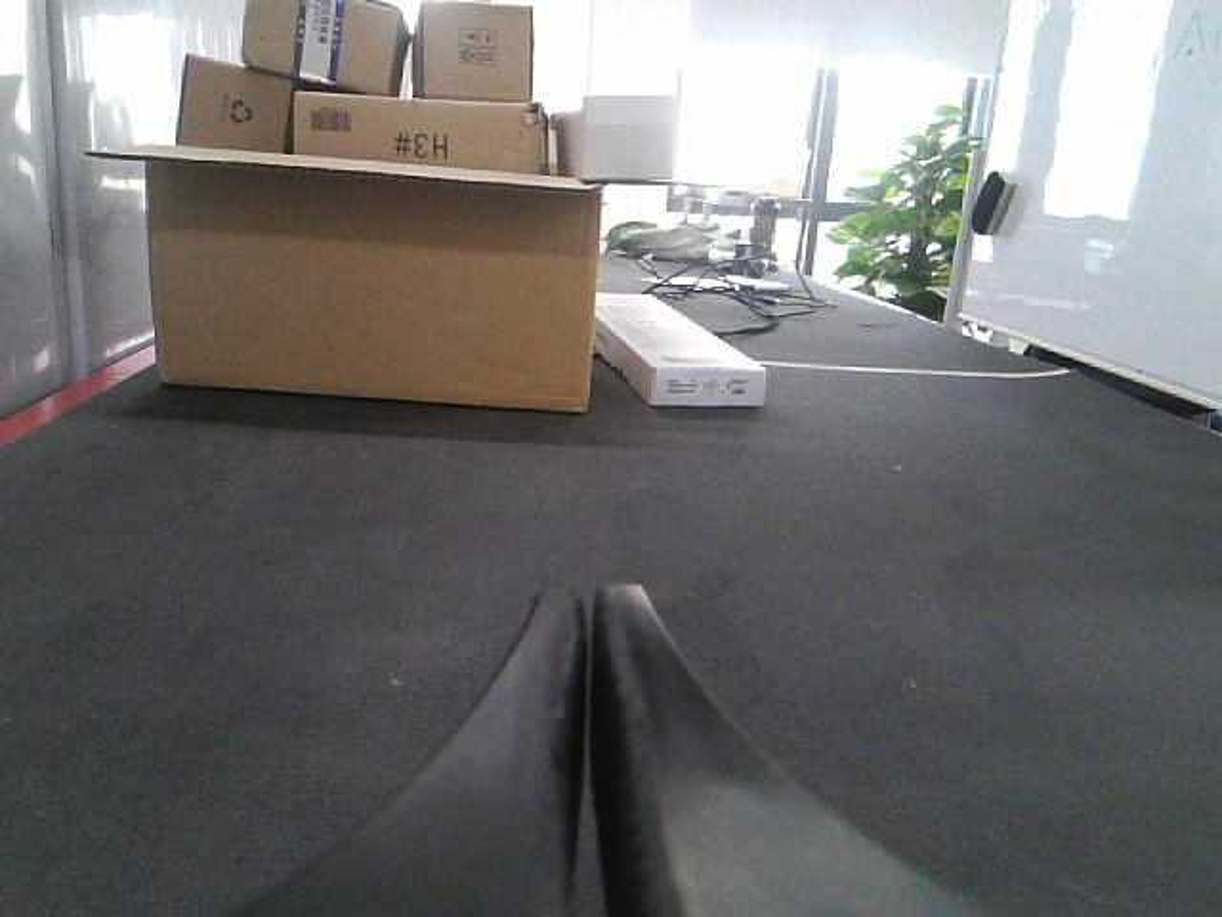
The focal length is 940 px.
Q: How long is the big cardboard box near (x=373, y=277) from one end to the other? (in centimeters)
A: 44.1 centimeters
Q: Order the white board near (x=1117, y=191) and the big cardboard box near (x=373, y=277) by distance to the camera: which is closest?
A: The big cardboard box
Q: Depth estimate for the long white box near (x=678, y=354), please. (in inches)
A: 44.2 inches
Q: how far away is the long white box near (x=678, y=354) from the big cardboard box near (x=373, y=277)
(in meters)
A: 0.374 meters
